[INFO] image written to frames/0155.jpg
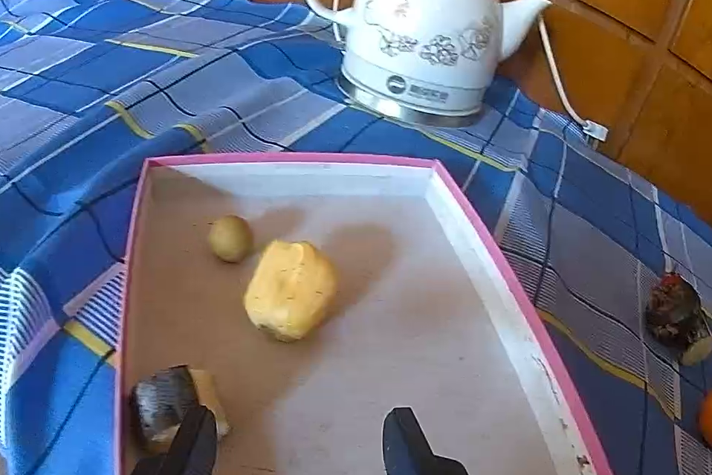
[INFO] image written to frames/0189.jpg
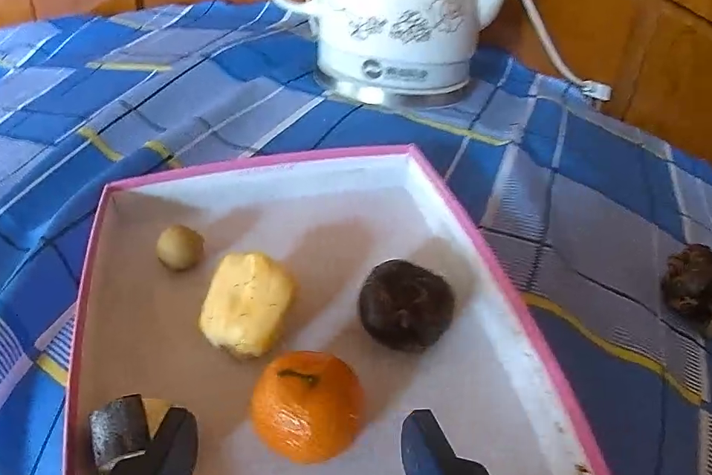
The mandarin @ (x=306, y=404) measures 0.04 metres across.
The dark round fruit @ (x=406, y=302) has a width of 0.04 metres.
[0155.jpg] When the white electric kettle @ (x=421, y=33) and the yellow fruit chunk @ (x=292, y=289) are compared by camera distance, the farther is the white electric kettle.
